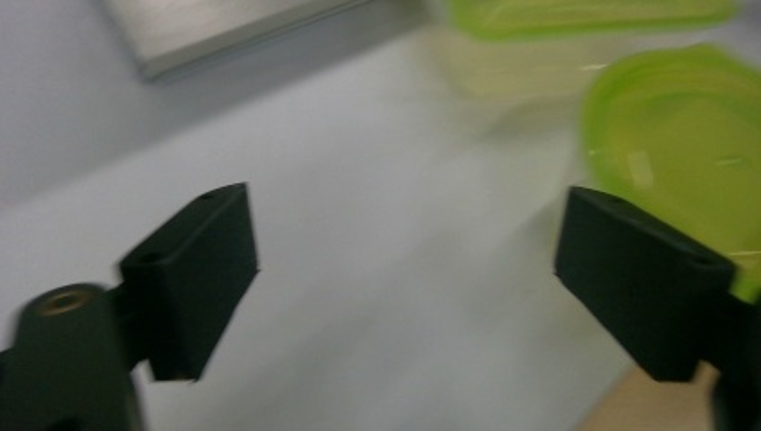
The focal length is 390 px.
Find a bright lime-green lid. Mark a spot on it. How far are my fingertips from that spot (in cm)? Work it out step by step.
Where the fingertips would meet: at (415, 222), depth ~ 11.2 cm
Bright lime-green lid: at (498, 20), depth ~ 17.6 cm
Ahead = object depth - fingertip depth = 17.6 - 11.2 = 6.4 cm
Right of the fingertips ~ 4.4 cm
Down from the fingertips ~ -9.1 cm
Total distance = sqrt(ahead**2 + right**2 + down**2) = sqrt(6.4**2 + 4.4**2 + (-9.1)**2) = 12.0 cm
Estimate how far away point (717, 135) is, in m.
0.148
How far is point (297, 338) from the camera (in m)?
0.149
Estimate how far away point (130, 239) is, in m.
0.165
